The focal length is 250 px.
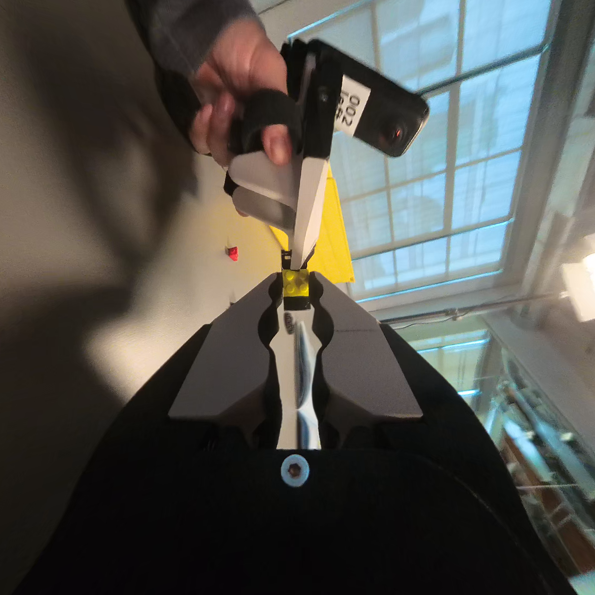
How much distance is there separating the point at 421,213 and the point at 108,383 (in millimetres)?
3454

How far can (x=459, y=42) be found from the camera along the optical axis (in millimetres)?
2102

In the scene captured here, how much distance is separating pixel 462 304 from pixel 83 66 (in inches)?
159.05

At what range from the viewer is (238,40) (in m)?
0.147

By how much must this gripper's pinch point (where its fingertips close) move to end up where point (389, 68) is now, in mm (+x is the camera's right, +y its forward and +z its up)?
(814, 2051, 2013)

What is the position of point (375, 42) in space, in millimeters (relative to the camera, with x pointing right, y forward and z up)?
(661, 2118, 2163)

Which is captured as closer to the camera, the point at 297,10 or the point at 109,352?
the point at 109,352

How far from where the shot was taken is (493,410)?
4.244 m

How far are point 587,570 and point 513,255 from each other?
4.352m

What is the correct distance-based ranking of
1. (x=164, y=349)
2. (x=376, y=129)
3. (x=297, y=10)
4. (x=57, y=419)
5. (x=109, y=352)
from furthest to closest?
1. (x=297, y=10)
2. (x=376, y=129)
3. (x=164, y=349)
4. (x=109, y=352)
5. (x=57, y=419)

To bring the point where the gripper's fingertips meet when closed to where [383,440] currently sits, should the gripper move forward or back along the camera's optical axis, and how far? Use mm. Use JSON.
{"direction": "back", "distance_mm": 92}

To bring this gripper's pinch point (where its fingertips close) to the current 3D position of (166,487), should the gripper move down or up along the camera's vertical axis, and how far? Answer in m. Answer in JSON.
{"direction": "down", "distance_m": 0.050}

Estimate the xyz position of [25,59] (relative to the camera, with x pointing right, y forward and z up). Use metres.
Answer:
(-0.099, 0.091, 0.087)

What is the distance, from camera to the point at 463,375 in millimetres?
4821

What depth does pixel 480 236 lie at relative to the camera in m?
3.141

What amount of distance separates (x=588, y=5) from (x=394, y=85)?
3.361 metres

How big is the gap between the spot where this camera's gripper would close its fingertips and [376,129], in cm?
15.5

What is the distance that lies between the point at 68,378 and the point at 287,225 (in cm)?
13.7

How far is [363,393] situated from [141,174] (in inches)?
6.05

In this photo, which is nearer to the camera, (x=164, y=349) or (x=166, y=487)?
(x=166, y=487)

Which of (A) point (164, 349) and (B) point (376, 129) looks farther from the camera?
(B) point (376, 129)

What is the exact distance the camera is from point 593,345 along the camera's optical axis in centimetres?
251.6

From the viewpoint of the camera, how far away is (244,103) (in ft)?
0.547

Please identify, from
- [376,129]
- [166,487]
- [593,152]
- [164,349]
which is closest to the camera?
[166,487]

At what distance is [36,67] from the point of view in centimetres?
9.4

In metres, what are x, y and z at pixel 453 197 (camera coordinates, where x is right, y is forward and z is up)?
(1.798, 2.871, 1.146)

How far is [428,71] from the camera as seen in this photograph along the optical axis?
2.215 m
